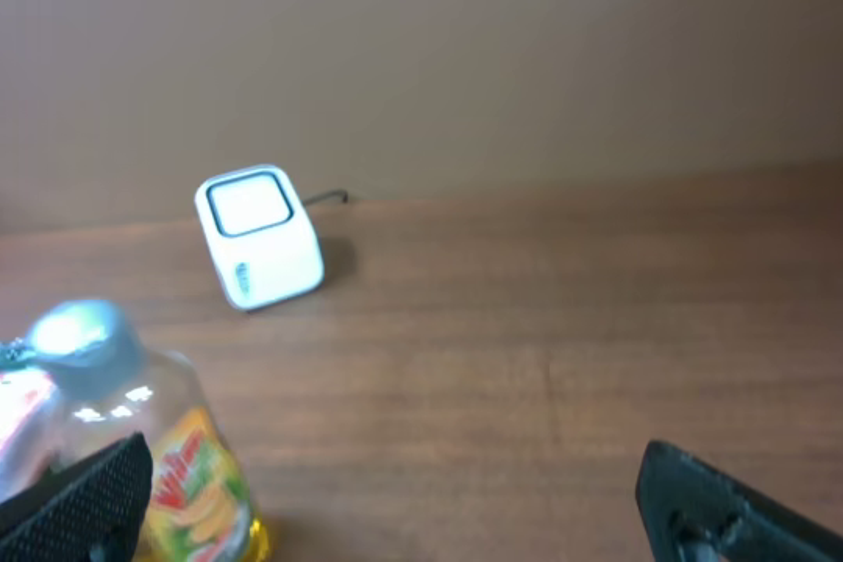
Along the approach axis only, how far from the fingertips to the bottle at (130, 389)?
7.9 centimetres
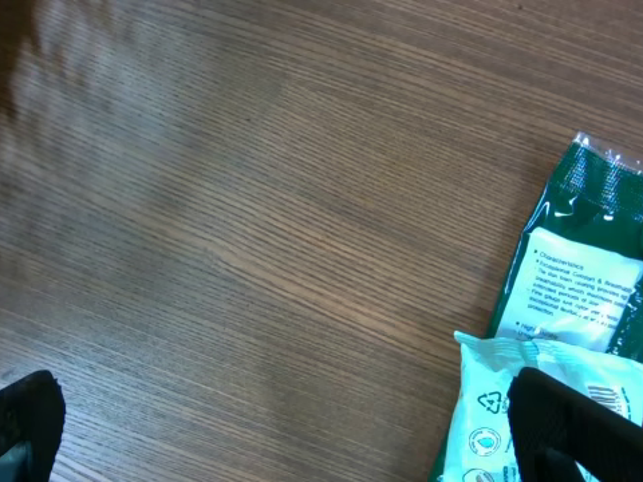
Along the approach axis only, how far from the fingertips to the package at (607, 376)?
7.2 centimetres
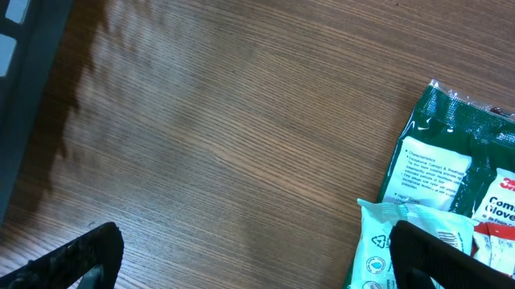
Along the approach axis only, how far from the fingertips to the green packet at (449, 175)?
9.9 centimetres
